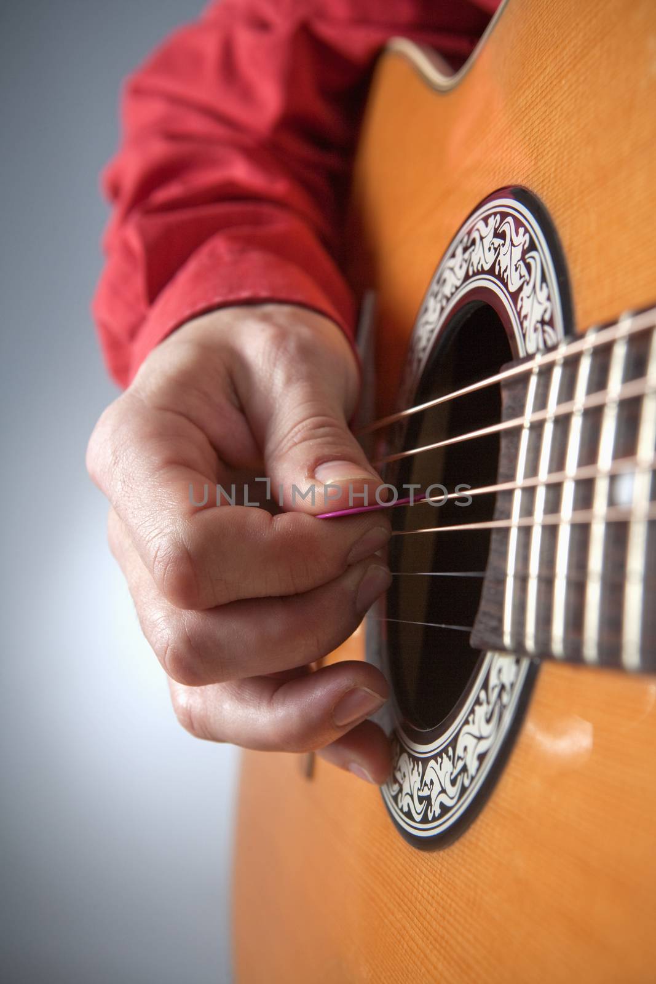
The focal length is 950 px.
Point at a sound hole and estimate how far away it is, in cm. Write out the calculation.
Position in the image: (452, 551)
Edges: (420, 728), (470, 306)
Apparent size = √((470 - 420)² + (728 - 306)²) = 425 px
Real size ≈ 10.4 cm
Depth = focal length · real size / apparent size = 950 · 10.4 / 425 = 23.2 cm
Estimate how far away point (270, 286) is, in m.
0.268
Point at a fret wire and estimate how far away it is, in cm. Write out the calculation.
Position in the image: (602, 502)
Edges: (584, 662), (620, 339)
Apparent size = √((620 - 584)² + (662 - 339)²) = 325 px
Real size ≈ 5.2 cm
Depth = focal length · real size / apparent size = 950 · 5.2 / 325 = 15.2 cm
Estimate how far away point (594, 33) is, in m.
0.184
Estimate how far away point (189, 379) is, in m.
0.233
